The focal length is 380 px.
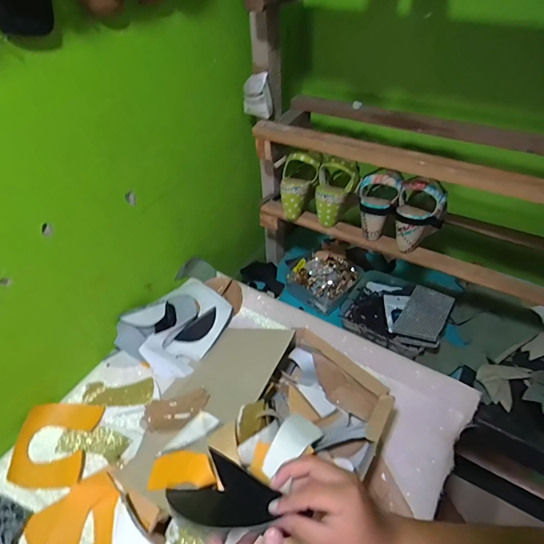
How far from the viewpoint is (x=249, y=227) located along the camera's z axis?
1.053 metres

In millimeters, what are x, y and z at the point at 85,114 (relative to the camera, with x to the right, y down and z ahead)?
(-275, -231, 548)

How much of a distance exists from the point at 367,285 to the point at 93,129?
2.354 ft

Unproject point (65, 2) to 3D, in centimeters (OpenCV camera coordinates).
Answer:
(-25.3, -33.1, 45.3)

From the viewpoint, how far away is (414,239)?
0.730 m

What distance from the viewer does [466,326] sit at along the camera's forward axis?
36.39 inches

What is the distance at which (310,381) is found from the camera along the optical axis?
64.6 centimetres

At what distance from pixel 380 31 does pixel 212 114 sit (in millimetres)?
554

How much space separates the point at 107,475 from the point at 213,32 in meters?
0.793

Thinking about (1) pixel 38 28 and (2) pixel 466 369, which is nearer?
(1) pixel 38 28

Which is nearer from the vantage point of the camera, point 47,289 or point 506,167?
point 47,289

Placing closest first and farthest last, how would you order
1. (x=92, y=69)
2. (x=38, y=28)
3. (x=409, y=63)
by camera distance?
(x=38, y=28), (x=92, y=69), (x=409, y=63)

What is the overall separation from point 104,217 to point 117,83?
210mm

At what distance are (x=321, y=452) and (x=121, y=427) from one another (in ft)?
1.113

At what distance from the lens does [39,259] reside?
1.815 ft

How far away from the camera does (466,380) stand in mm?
835

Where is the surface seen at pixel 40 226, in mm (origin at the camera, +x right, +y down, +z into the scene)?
(-330, -66, 535)

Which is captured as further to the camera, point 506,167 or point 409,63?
point 409,63

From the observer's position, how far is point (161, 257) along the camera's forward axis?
778mm

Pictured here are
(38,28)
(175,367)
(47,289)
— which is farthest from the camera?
(175,367)

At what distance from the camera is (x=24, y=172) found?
0.493m

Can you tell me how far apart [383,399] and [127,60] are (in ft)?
2.083

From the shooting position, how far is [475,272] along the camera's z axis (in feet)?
2.357
